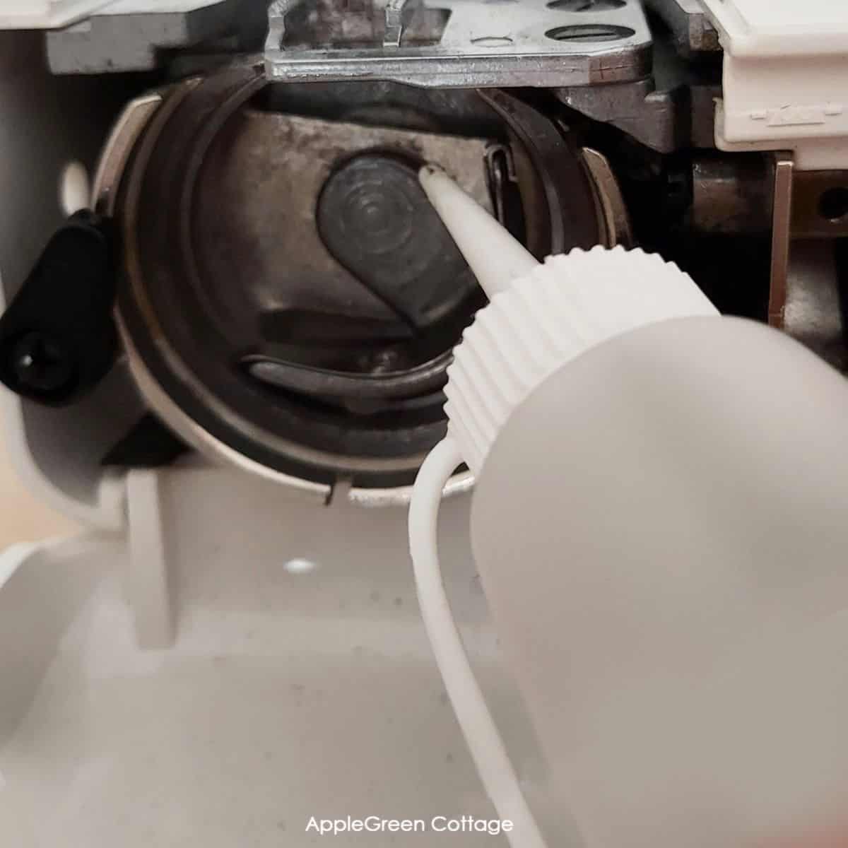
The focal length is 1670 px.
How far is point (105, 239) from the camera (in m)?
0.20
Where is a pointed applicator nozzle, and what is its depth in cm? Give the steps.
Pixel: (475, 234)
Edges: (421, 168), (513, 280)
Size in the image = sqrt((513 - 421)**2 + (280 - 168)**2) = 145 px
Physical size ~ 1.5 cm
Distance = focal length * physical size / size in the image = 1670 * 1.5 / 145 = 17.3 cm
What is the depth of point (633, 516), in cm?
11.9
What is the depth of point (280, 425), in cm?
23.1
